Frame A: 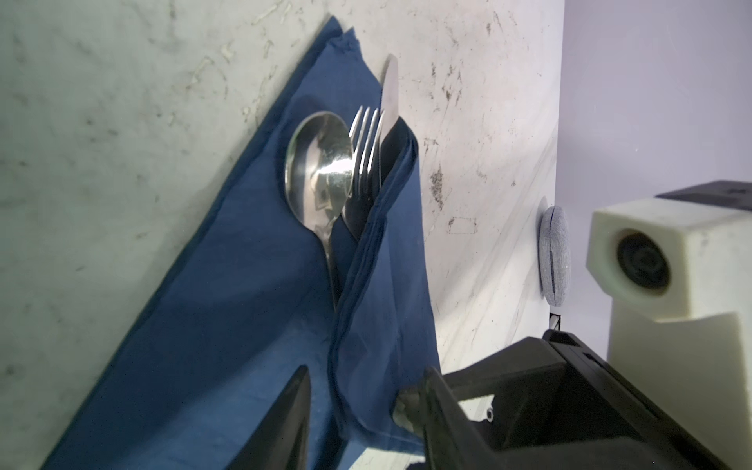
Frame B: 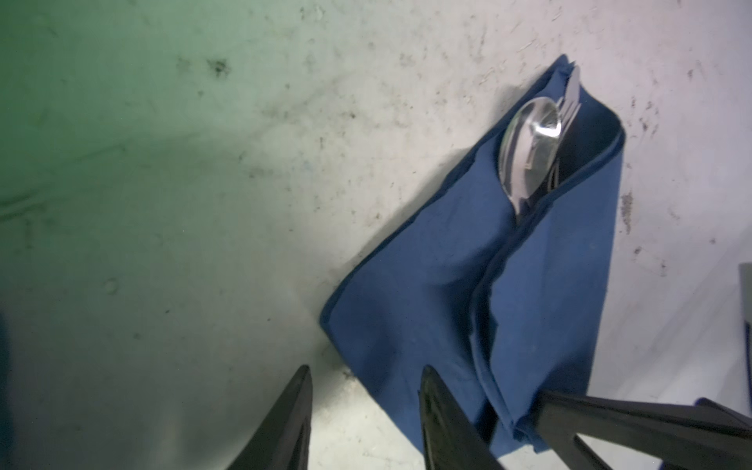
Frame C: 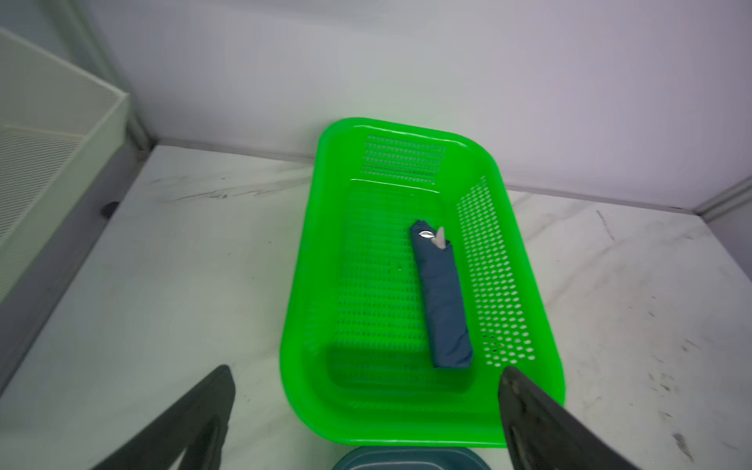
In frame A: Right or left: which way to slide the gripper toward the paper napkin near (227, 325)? left
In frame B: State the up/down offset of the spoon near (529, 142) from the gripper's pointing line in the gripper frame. up by 66mm
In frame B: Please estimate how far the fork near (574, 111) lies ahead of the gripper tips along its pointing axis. 103mm
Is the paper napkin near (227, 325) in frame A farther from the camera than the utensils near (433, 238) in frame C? no
